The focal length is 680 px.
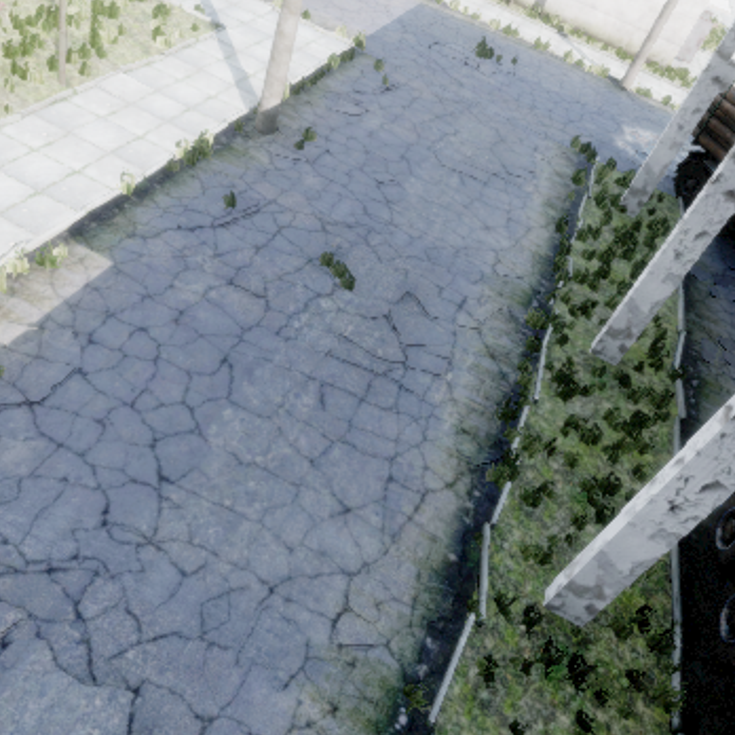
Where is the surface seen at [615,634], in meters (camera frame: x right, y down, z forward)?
(3.54, 3.71, 10.13)

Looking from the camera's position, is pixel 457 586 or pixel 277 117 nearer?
pixel 457 586

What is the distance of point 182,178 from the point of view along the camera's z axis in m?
14.3

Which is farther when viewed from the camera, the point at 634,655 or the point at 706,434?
the point at 634,655

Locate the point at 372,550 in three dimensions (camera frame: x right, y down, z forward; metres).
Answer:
(0.09, 2.48, 9.92)

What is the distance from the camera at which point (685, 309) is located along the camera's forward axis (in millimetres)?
16552

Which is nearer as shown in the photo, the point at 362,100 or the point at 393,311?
the point at 393,311

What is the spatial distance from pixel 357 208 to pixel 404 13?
14.7 m

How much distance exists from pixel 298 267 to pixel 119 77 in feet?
24.7

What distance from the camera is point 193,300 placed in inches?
473

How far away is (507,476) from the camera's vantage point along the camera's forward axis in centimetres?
1115

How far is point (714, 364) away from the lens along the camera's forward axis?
15.3 metres

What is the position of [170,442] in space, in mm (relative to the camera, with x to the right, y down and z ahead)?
(-2838, 1009, 10099)

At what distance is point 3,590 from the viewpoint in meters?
8.29

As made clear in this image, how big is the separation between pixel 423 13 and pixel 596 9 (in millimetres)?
9744

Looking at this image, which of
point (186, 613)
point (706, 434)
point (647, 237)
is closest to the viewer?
point (706, 434)

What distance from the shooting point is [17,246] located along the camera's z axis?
452 inches

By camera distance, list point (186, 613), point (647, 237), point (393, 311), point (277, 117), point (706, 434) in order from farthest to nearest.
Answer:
point (647, 237)
point (277, 117)
point (393, 311)
point (186, 613)
point (706, 434)

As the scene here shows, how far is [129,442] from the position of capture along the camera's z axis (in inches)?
391

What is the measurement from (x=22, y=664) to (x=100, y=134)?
1077cm

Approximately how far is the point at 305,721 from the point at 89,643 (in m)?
2.58

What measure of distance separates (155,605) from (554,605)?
5.36 m

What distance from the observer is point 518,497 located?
11.2 m
